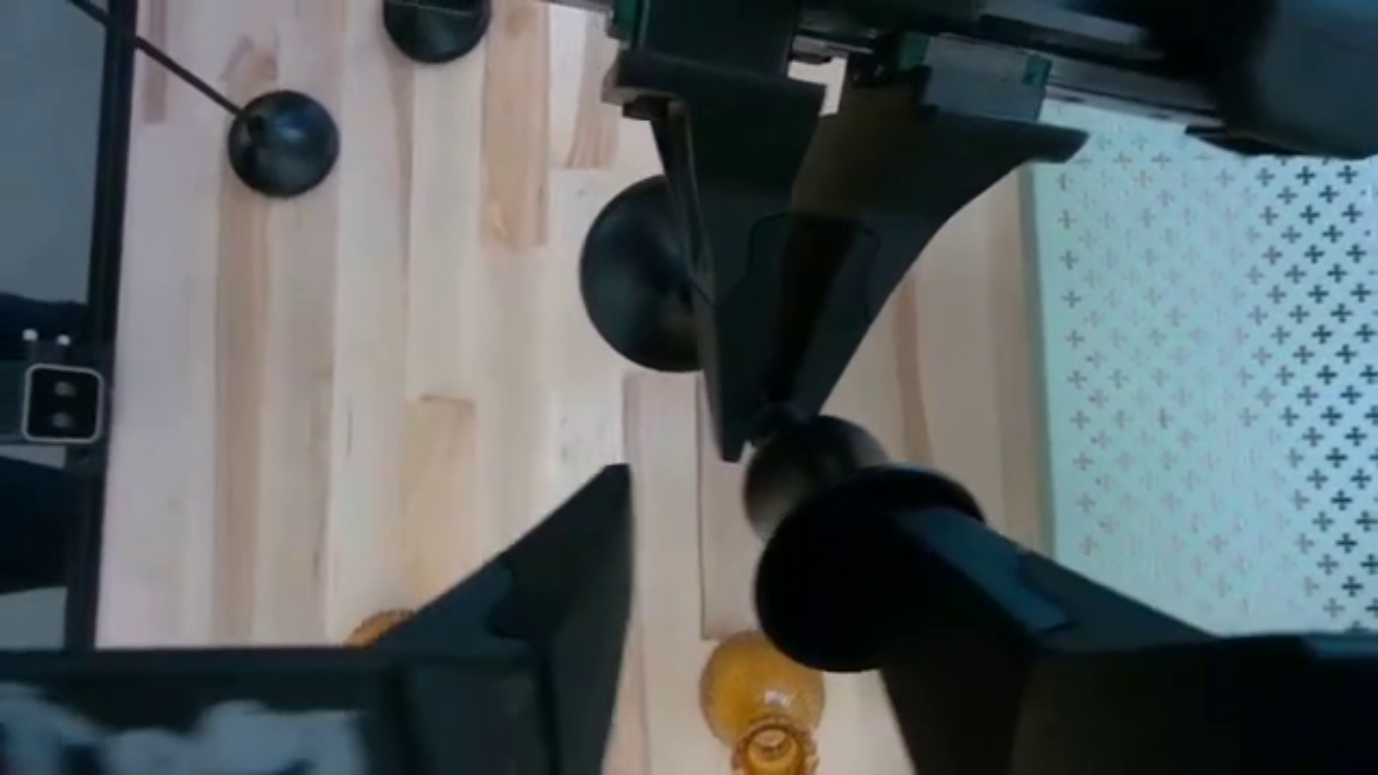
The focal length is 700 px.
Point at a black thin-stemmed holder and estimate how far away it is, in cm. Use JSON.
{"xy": [446, 33], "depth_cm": 43.5}
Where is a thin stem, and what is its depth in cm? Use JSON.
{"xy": [175, 67], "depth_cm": 40.8}
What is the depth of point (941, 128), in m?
0.113
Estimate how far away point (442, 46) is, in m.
0.437
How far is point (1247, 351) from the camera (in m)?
0.321
